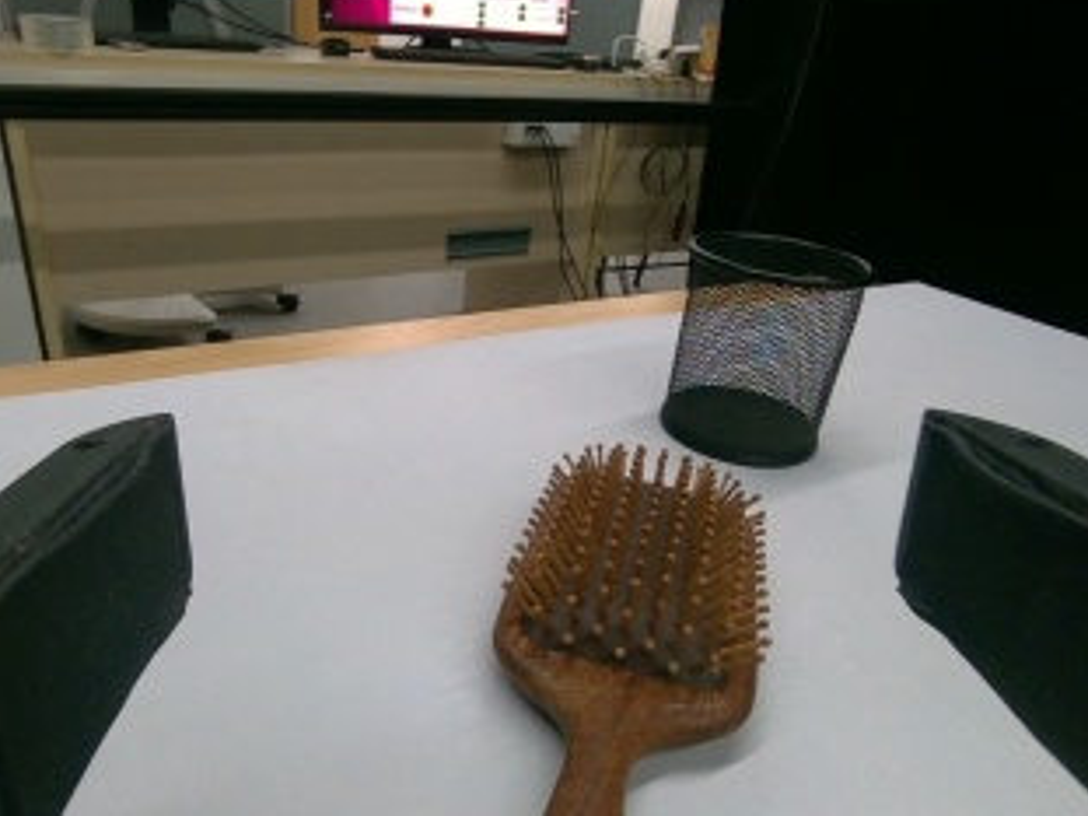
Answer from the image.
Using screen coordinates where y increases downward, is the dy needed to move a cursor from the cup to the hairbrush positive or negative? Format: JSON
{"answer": "positive"}

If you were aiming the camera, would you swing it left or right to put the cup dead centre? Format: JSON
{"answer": "right"}

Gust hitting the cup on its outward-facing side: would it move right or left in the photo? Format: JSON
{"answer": "left"}

